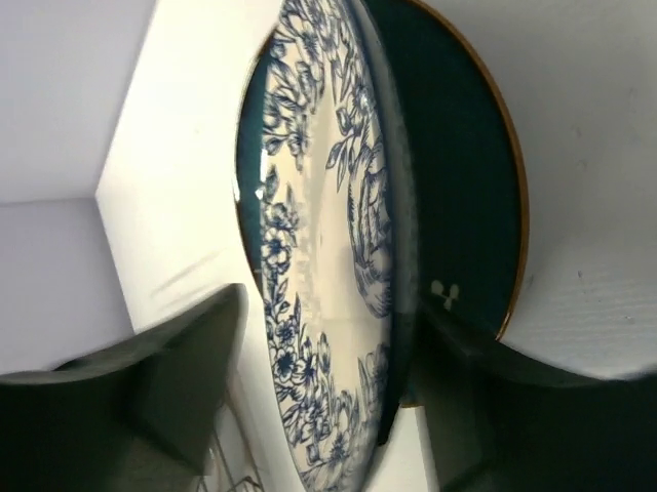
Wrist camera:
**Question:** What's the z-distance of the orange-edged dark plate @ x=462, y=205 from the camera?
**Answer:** 6.4 inches

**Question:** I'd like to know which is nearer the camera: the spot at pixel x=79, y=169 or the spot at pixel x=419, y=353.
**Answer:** The spot at pixel x=419, y=353

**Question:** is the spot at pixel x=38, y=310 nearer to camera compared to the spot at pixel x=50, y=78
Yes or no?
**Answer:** No

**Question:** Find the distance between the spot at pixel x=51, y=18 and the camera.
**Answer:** 15.7 inches

